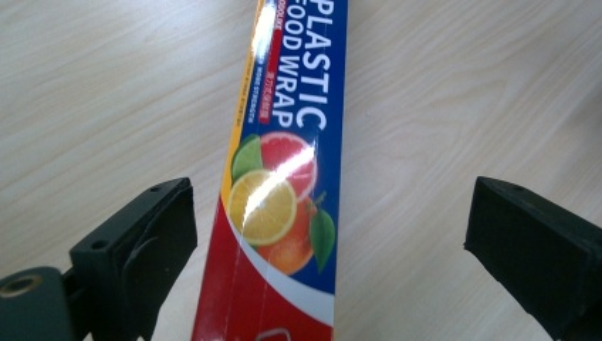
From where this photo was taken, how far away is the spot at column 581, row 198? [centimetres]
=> 19.9
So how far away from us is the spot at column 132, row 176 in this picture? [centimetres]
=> 17.9
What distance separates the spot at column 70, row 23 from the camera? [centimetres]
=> 21.4
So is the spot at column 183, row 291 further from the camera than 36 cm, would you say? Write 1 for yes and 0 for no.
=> 0
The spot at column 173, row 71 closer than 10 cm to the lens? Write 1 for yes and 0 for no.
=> 0
